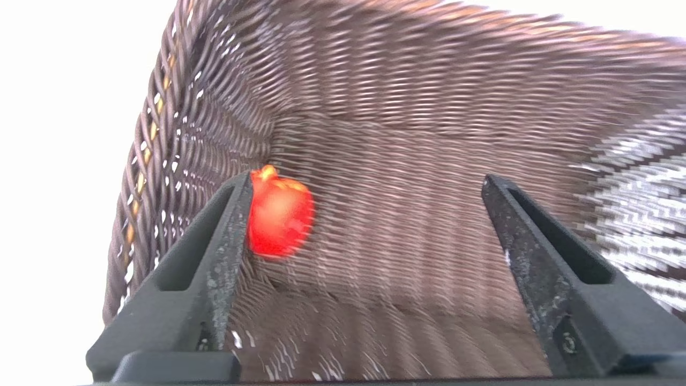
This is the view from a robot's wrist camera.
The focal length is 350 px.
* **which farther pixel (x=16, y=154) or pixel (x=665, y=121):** Pixel (x=16, y=154).
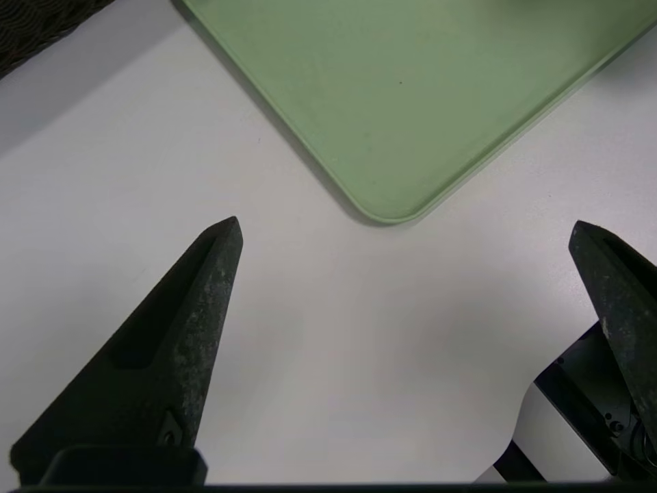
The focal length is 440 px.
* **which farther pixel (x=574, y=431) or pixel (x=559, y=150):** Pixel (x=574, y=431).
